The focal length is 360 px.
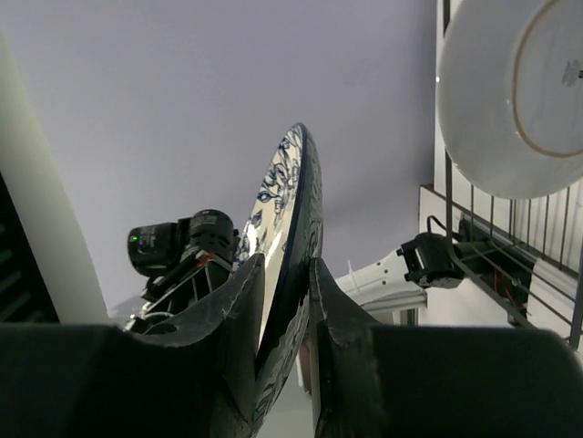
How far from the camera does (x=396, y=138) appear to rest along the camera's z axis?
2.734ft

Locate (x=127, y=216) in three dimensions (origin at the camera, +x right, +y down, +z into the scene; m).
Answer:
(-0.405, 0.001, 0.836)

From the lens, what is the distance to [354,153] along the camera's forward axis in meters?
0.839

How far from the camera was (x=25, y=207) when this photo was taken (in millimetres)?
1686

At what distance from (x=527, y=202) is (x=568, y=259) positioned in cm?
9.5

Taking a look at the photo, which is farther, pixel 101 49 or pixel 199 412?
pixel 101 49

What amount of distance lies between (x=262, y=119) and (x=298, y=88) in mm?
104

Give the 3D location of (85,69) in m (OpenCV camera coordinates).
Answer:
(-0.443, -0.302, 0.730)

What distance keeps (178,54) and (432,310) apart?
32.82 inches

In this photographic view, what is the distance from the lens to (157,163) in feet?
2.636

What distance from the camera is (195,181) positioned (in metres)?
0.825

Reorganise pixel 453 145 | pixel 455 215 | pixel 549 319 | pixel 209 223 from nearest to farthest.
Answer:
pixel 453 145 → pixel 209 223 → pixel 549 319 → pixel 455 215

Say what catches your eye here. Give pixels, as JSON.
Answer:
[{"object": "rack wires", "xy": [510, 240]}]

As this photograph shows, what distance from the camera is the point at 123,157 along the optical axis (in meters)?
0.793

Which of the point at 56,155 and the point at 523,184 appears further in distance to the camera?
the point at 56,155

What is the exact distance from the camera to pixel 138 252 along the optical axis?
41.4 cm

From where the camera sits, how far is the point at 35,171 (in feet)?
5.333

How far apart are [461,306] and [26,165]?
185.7 centimetres
